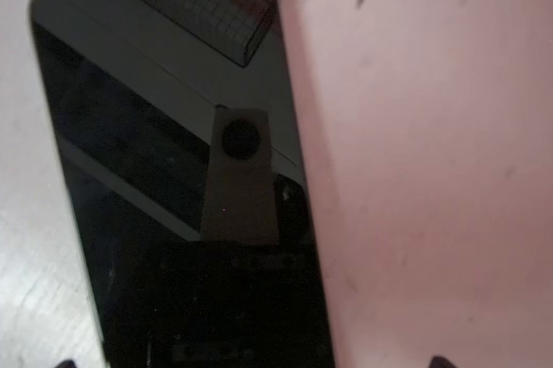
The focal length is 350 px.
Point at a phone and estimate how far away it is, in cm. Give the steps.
Position in the image: (159, 37)
Edge pixels: (79, 237), (307, 190)
Size in pixels = √((307 − 79)² + (237 − 190)²) = 233 px
Physical size ≈ 7.3 cm
Depth = focal length × physical size / size in pixels = 350 × 7.3 / 233 = 11.0 cm
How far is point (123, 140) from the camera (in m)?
0.108
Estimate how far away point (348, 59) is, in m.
0.109
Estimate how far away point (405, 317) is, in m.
0.119
